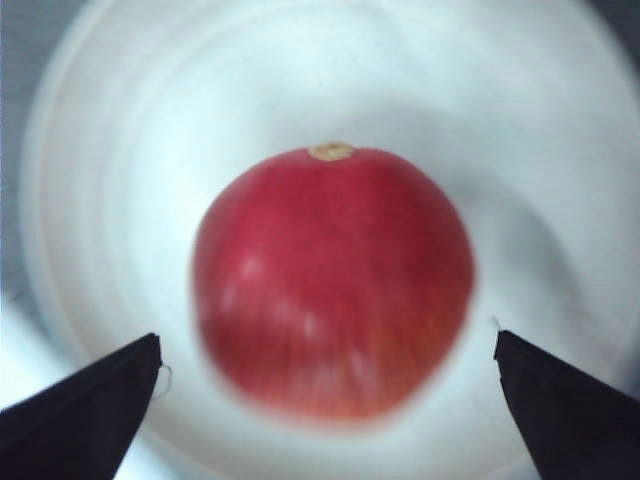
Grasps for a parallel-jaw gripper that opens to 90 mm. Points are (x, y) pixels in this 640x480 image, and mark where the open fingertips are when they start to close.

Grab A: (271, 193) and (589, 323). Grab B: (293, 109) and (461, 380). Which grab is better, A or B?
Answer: B

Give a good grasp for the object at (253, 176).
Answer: [[193, 199], [489, 337]]

